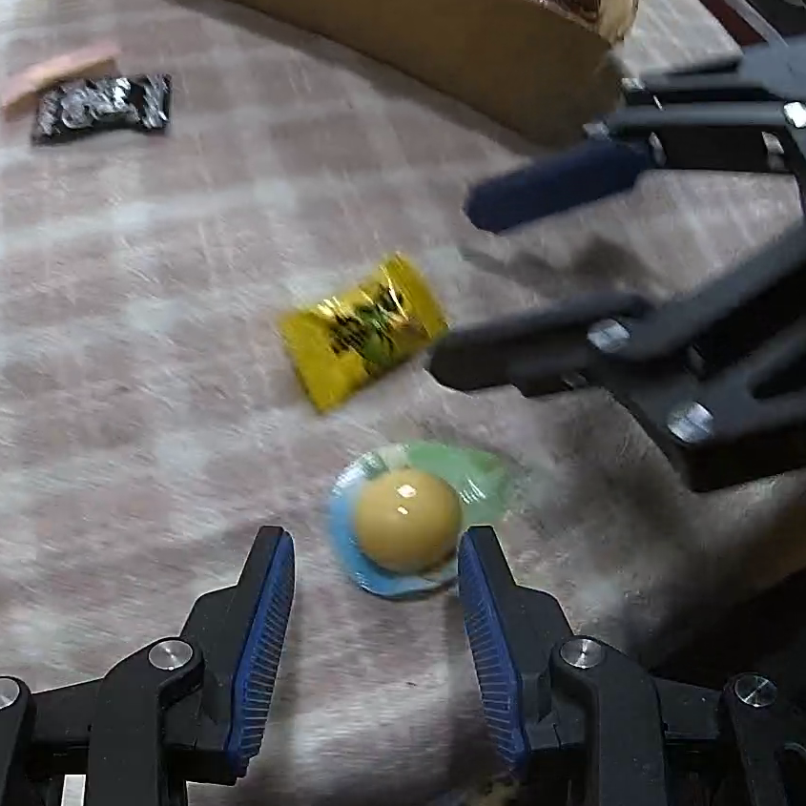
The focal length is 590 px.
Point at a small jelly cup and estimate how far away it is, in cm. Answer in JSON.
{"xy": [403, 522], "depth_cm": 13.8}
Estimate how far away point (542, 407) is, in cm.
18.1
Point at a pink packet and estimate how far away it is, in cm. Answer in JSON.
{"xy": [59, 73], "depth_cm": 16.8}
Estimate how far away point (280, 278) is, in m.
0.17
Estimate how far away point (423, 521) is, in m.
0.14
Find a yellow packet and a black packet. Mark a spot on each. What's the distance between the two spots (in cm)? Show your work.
Yellow packet: at (364, 331), depth ≈ 16.2 cm
Black packet: at (102, 107), depth ≈ 16.9 cm
Offset in the image plane ≈ 12.2 cm
Depth offset = 16.9 - 16.2 = 0.7 cm
Distance = √(offset in the image plane² + depth offset²) = √(12.2² + 0.7²) = 12.2 cm
